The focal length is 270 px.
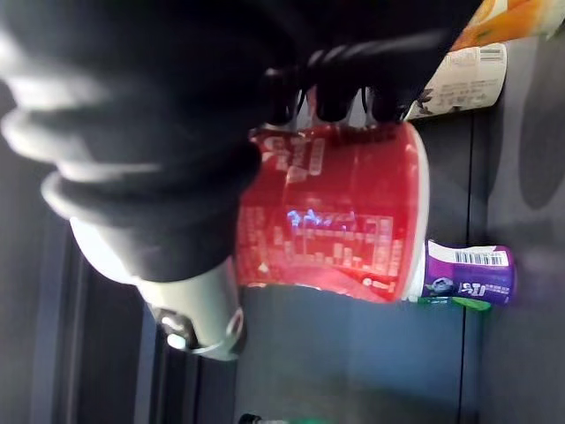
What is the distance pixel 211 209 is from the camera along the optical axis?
6.1cm

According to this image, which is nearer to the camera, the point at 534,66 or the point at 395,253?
the point at 395,253

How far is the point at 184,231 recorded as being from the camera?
0.062 m

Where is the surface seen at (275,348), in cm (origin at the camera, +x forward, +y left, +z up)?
(42.6, -0.1, -20.2)

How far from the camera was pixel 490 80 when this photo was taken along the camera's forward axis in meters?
0.306

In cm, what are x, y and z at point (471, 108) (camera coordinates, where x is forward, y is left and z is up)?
(34.1, -25.2, 14.6)

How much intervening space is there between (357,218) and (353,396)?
389 millimetres

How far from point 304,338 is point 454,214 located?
278 millimetres

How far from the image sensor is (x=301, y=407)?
40.0 centimetres

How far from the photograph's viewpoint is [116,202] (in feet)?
0.174

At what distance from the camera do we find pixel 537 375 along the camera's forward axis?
0.674 ft

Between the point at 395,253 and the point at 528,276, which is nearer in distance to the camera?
the point at 395,253

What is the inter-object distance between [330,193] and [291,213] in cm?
1.5

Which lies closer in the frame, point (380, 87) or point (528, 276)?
point (380, 87)

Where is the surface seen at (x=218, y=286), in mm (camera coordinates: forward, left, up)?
(78, 17, -19)

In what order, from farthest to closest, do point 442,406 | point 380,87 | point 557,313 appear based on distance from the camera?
point 442,406 > point 557,313 > point 380,87

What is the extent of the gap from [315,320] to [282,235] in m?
0.352

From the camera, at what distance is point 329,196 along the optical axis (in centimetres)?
9.0

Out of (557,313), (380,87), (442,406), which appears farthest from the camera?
(442,406)

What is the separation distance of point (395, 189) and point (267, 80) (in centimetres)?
5.3

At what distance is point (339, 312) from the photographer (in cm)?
39.7

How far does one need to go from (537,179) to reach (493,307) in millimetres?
148

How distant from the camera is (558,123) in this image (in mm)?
200
